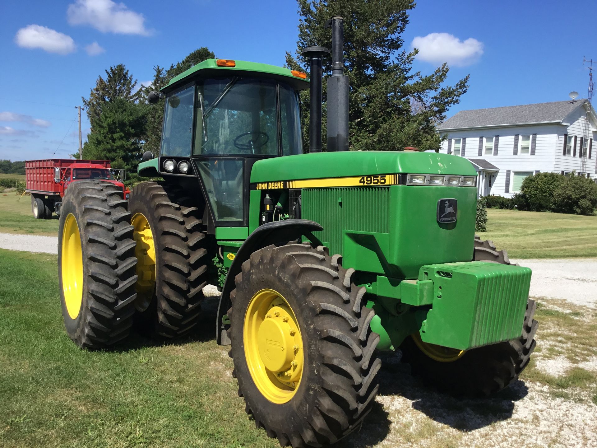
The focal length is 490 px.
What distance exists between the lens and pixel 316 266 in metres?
3.22

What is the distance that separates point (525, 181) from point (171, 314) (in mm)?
30144

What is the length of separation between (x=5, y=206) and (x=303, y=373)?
3176cm

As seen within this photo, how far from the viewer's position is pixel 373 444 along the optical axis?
3.41 metres

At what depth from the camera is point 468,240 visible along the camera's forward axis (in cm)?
373

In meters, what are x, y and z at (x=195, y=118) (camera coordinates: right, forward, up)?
(-1.07, 5.09, 1.10)

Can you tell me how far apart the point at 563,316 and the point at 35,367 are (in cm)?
679

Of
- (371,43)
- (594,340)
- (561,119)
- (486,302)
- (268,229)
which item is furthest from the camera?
(561,119)

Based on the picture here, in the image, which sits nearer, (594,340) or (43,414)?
(43,414)

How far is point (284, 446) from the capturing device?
3260 millimetres

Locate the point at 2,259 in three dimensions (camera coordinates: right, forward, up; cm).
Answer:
(-642, 1060, -76)

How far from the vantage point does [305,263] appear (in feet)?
10.7

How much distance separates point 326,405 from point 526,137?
34875mm

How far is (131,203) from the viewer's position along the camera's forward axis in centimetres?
586

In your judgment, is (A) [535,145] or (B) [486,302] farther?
(A) [535,145]

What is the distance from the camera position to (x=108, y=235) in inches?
189

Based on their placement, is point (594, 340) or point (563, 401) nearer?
point (563, 401)

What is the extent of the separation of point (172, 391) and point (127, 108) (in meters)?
34.9

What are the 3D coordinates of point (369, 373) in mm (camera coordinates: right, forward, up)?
(437, 2990, -917)

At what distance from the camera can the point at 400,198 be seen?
3375mm

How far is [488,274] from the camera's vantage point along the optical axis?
3188 millimetres

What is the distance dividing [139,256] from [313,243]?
254 cm

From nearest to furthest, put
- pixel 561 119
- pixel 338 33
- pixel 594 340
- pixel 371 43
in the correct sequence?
pixel 338 33 → pixel 594 340 → pixel 371 43 → pixel 561 119
